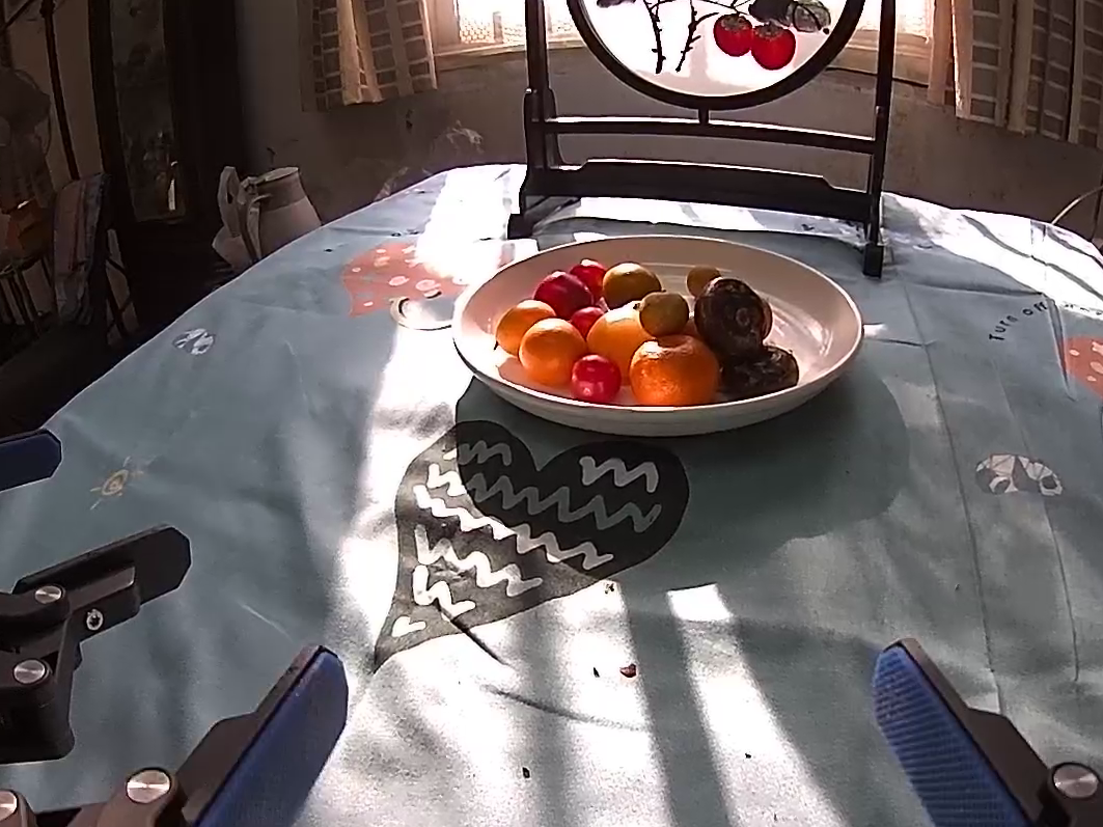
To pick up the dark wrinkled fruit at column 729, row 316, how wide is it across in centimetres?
4.5
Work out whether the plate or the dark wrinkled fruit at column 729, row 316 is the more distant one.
plate
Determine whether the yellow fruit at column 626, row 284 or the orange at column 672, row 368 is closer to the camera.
orange
